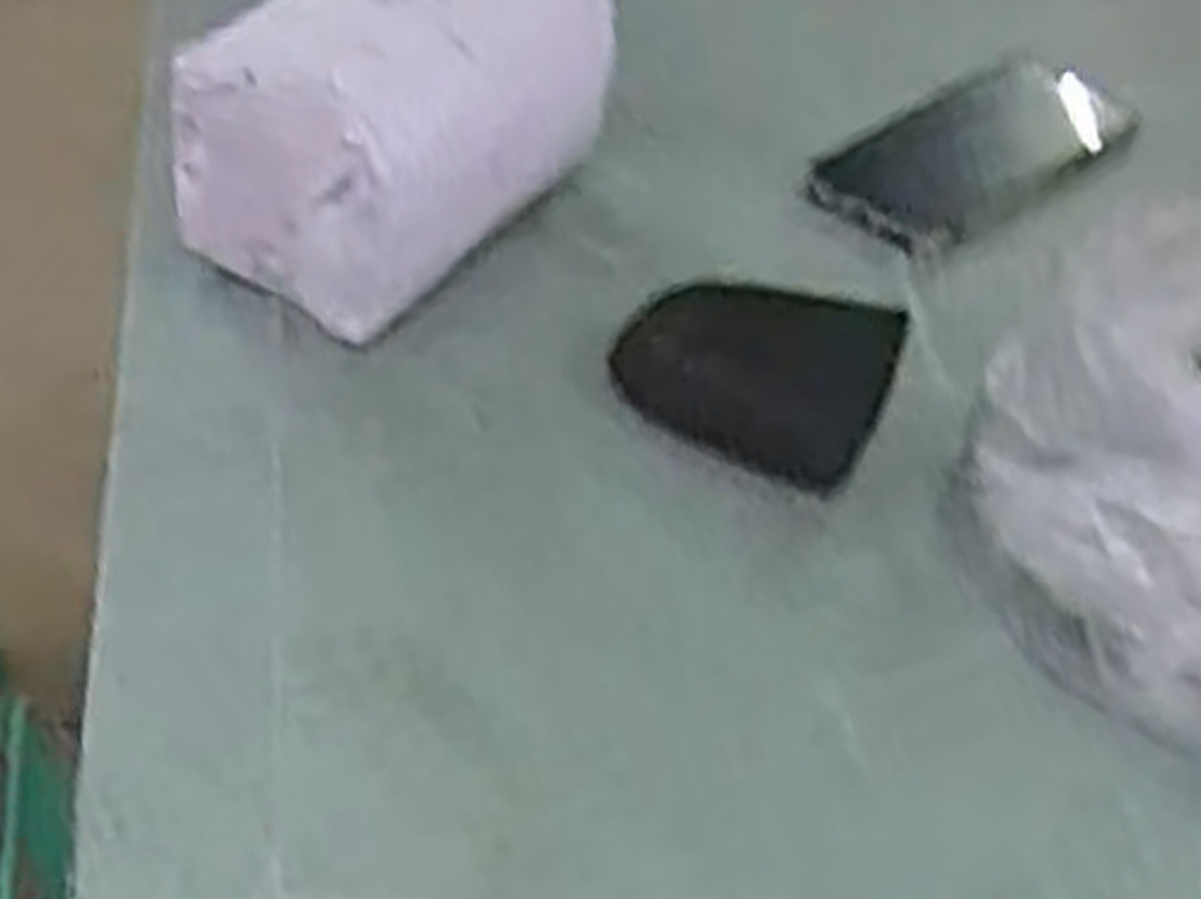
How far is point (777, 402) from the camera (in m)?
0.68
